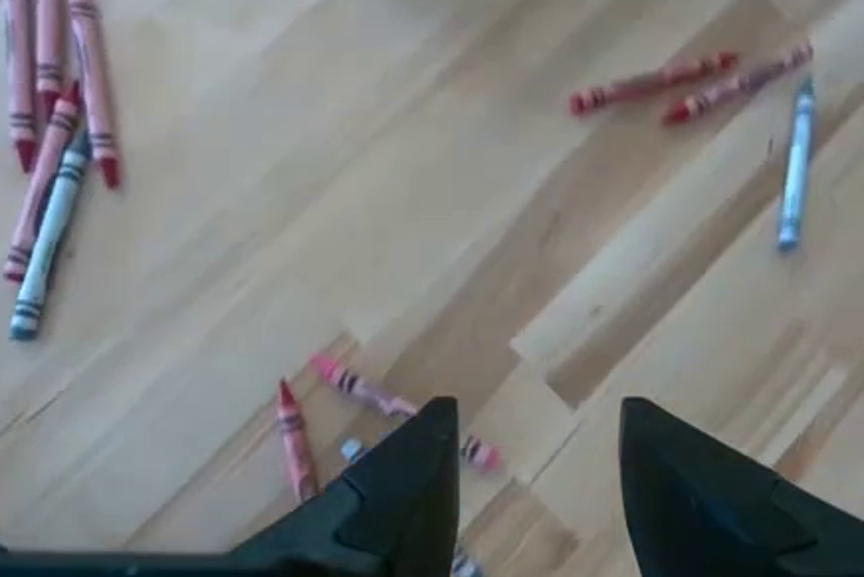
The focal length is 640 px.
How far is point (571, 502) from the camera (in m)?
0.29
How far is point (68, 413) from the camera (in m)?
0.27
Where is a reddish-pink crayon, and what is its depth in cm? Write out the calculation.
Pixel: (62, 123)
Opposite edges: (7, 279), (76, 85)
Size in the image = √((76 − 7)² + (279 − 85)²) = 206 px
True size ≈ 9.0 cm
Depth = focal length × true size ÷ size in the image = 640 × 9.0 ÷ 206 = 28.0 cm
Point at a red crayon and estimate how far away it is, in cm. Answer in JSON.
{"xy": [678, 74], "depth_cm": 32.2}
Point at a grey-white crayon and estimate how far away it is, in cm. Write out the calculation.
Pixel: (68, 183)
Opposite edges: (19, 340), (82, 130)
Size in the image = √((82 − 19)² + (340 − 130)²) = 219 px
True size ≈ 9.4 cm
Depth = focal length × true size ÷ size in the image = 640 × 9.4 ÷ 219 = 27.5 cm
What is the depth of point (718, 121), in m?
0.32
